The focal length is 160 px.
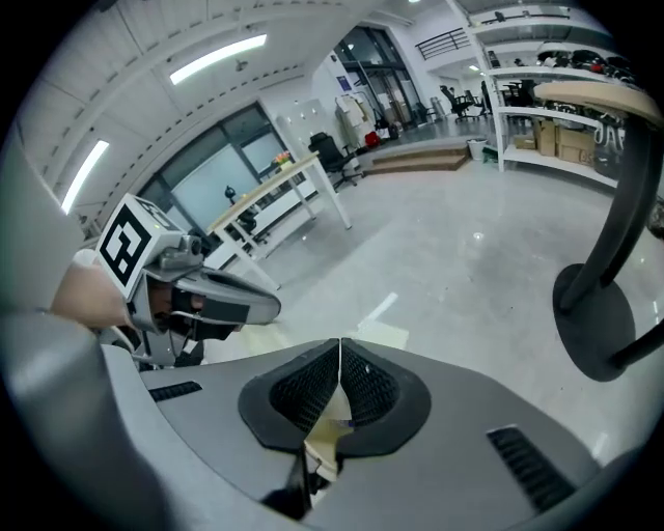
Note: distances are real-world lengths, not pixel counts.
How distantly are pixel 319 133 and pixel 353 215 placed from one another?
214.1 centimetres

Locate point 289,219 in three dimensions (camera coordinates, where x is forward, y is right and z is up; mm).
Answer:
(2913, -954, 879)

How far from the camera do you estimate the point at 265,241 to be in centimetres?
260.0

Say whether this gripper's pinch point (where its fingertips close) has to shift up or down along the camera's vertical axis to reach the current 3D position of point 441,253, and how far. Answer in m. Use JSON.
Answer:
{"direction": "up", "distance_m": 0.115}

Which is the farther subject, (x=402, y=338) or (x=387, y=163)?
(x=387, y=163)

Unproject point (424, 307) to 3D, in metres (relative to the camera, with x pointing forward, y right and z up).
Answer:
(0.655, 0.396, -0.200)

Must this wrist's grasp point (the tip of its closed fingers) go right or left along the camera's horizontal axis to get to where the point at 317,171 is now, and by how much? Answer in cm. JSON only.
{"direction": "left", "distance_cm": 16.3}

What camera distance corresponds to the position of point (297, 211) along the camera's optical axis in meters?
3.149

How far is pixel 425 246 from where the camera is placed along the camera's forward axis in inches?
35.66

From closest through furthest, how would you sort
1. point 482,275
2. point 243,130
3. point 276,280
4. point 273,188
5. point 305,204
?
point 482,275
point 273,188
point 276,280
point 305,204
point 243,130

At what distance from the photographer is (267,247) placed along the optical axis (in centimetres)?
240.6

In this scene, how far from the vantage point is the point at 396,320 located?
0.678m

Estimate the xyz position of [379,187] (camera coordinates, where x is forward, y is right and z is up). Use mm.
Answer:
(2012, 561, 1075)

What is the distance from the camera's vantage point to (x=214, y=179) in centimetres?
252.5

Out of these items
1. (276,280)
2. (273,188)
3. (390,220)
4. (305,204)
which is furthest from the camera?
(305,204)

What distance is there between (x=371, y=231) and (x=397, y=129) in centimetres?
412.7

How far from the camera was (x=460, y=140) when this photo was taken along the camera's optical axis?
147.6 cm

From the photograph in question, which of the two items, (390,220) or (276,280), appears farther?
(276,280)

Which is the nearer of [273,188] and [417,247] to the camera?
[417,247]

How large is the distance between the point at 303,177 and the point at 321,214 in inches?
74.54

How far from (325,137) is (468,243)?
300.6cm

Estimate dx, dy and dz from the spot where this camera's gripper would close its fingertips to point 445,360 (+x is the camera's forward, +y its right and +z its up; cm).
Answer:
(35.9, 40.8, -30.9)

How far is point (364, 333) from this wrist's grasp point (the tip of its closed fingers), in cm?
67.7

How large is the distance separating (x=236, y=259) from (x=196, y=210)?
55.55 inches

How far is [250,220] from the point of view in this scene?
7.997ft

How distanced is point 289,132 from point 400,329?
347.3 cm

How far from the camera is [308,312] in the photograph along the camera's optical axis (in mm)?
975
